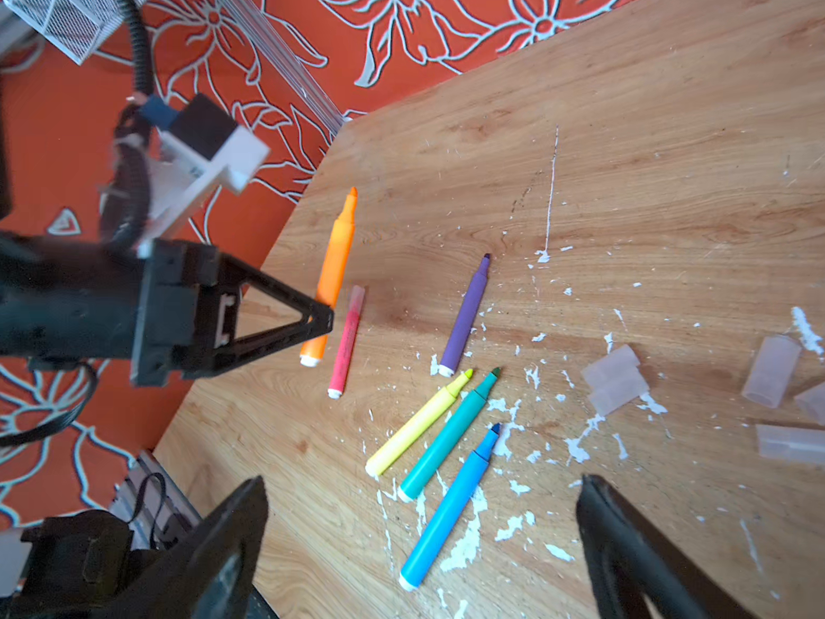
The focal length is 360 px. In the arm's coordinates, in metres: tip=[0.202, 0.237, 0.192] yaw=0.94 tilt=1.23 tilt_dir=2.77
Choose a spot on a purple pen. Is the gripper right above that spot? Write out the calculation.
Purple pen: pixel (472, 299)
Going straight down, the gripper lands at: (601, 556)
Offset right in the image ≈ -0.061 m
Offset up in the image ≈ 0.192 m
Image right, in the arm's axes = (cos(yaw), sin(yaw)) = (cos(0.94), sin(0.94)) = (0.590, 0.808)
Image up, in the arm's axes = (-sin(yaw), cos(yaw)) = (-0.808, 0.590)
Move = offset right · image right + offset up · image up = -0.061 · (0.590, 0.808) + 0.192 · (-0.808, 0.590) = (-0.191, 0.064) m
New position = tip + move = (0.202, 0.237) + (-0.191, 0.064) = (0.011, 0.301) m
Distance to move = √((-0.191)² + 0.064²) = 0.201 m
Lined up (within 0.02 m)? 0.201 ≥ 0.02, so no
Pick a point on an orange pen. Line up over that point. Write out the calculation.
Orange pen: pixel (331, 280)
Going straight down, the gripper lands at: (601, 556)
Offset right in the image ≈ -0.119 m
Offset up in the image ≈ 0.157 m
Image right, in the arm's axes = (cos(yaw), sin(yaw)) = (cos(0.94), sin(0.94)) = (0.590, 0.808)
Image up, in the arm's axes = (-sin(yaw), cos(yaw)) = (-0.808, 0.590)
Move = offset right · image right + offset up · image up = -0.119 · (0.590, 0.808) + 0.157 · (-0.808, 0.590) = (-0.197, -0.004) m
New position = tip + move = (0.202, 0.237) + (-0.197, -0.004) = (0.005, 0.233) m
Distance to move = √((-0.197)² + (-0.004)²) = 0.197 m
Lined up to begin with (within 0.02 m)? 0.197 ≥ 0.02, so no
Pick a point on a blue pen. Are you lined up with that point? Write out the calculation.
Blue pen: pixel (464, 485)
Going straight down, the gripper lands at: (601, 556)
Offset right in the image ≈ -0.081 m
Offset up in the image ≈ 0.042 m
Image right, in the arm's axes = (cos(yaw), sin(yaw)) = (cos(0.94), sin(0.94)) = (0.590, 0.808)
Image up, in the arm's axes = (-sin(yaw), cos(yaw)) = (-0.808, 0.590)
Move = offset right · image right + offset up · image up = -0.081 · (0.590, 0.808) + 0.042 · (-0.808, 0.590) = (-0.082, -0.041) m
New position = tip + move = (0.202, 0.237) + (-0.082, -0.041) = (0.120, 0.196) m
Distance to move = √((-0.082)² + (-0.041)²) = 0.092 m
Lined up (within 0.02 m)? 0.092 ≥ 0.02, so no
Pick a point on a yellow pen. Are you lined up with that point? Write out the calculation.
Yellow pen: pixel (443, 399)
Going straight down, the gripper lands at: (601, 556)
Offset right in the image ≈ -0.096 m
Offset up in the image ≈ 0.107 m
Image right, in the arm's axes = (cos(yaw), sin(yaw)) = (cos(0.94), sin(0.94)) = (0.590, 0.808)
Image up, in the arm's axes = (-sin(yaw), cos(yaw)) = (-0.808, 0.590)
Move = offset right · image right + offset up · image up = -0.096 · (0.590, 0.808) + 0.107 · (-0.808, 0.590) = (-0.143, -0.014) m
New position = tip + move = (0.202, 0.237) + (-0.143, -0.014) = (0.059, 0.223) m
Distance to move = √((-0.143)² + (-0.014)²) = 0.144 m
Lined up (within 0.02 m)? 0.144 ≥ 0.02, so no
